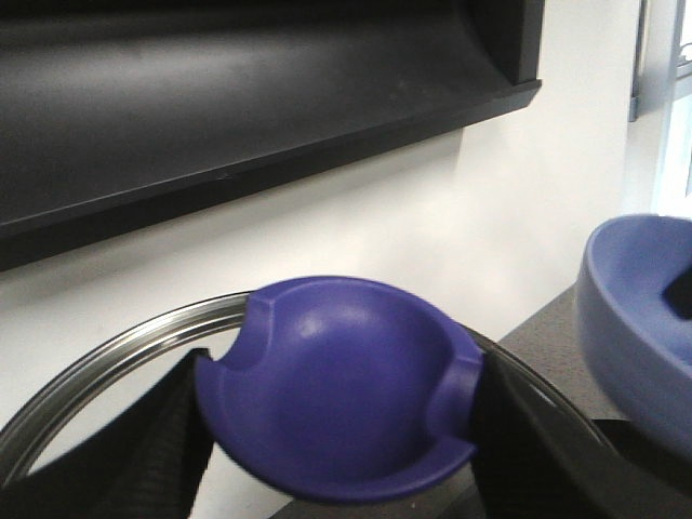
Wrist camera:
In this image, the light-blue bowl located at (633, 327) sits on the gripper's right.
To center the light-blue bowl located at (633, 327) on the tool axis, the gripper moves 13.5 centimeters right and 5.4 centimeters down.
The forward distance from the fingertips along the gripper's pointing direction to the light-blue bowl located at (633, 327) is 12.0 centimeters.
